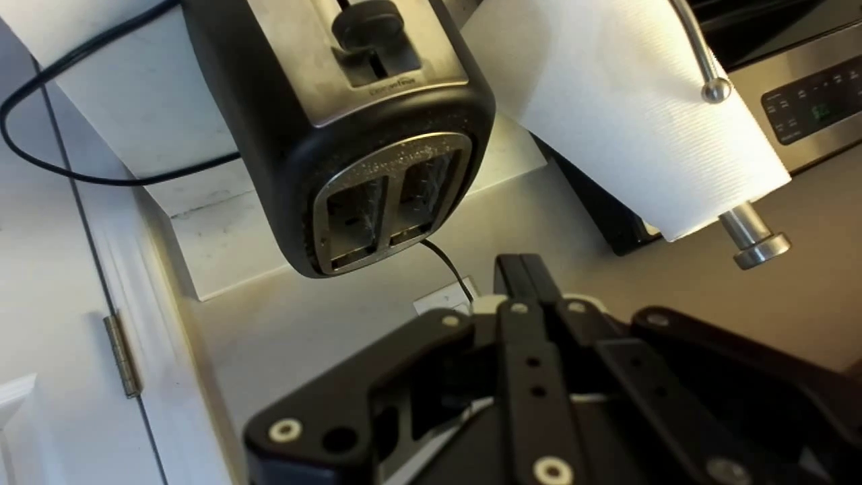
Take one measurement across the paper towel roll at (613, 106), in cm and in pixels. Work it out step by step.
Physical size ≈ 12.9 cm
Opposite edges: (557, 149), (691, 49)
Size in the image = √((691 - 557)² + (149 - 49)²) = 167 px
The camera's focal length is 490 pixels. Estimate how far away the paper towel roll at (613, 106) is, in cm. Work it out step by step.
Distance from the camera = focal length × physical size / size in the image = 490 × 12.9 / 167 = 37.9 cm
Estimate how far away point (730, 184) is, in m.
0.358
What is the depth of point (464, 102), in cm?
27.1
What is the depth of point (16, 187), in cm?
58.8
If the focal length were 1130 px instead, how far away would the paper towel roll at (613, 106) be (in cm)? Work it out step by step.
Distance from the camera = focal length × physical size / size in the image = 1130 × 12.9 / 167 = 87.3 cm
